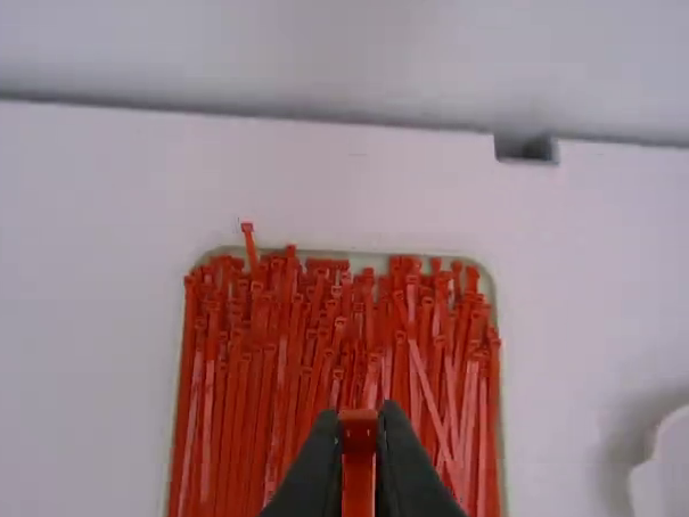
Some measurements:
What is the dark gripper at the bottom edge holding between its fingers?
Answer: A red strip-like piece
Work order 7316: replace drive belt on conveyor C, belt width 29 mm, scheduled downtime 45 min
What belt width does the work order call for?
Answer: The work order calls for a belt width of 29 mm.
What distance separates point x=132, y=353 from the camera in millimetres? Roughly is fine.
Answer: approximately 355 mm
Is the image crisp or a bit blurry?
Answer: A bit blurry
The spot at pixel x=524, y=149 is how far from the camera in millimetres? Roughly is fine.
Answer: approximately 451 mm
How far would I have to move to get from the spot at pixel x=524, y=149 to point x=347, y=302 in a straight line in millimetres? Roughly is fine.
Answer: approximately 247 mm
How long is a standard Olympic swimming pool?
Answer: 50 metres
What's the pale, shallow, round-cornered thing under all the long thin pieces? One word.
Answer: Tray
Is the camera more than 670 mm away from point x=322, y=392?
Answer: no
